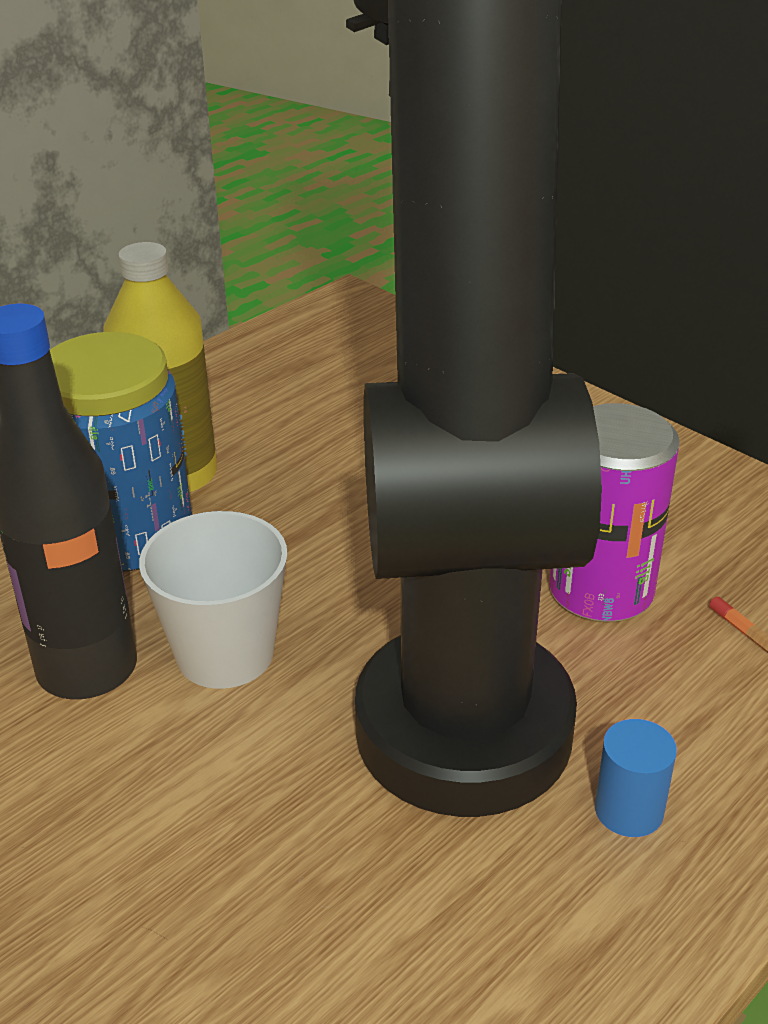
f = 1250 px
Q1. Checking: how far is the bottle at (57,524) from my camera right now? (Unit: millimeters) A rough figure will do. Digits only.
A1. 643

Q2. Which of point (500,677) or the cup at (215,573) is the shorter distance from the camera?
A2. point (500,677)

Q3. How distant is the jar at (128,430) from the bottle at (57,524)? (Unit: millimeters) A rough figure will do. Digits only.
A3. 114

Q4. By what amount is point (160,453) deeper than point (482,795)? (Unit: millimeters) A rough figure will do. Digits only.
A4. 132

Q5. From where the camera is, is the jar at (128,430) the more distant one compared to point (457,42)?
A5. yes

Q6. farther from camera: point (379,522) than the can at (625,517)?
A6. no

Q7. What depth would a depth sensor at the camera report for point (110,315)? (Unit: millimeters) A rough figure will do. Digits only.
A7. 815

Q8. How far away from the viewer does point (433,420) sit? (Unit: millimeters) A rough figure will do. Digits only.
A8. 546

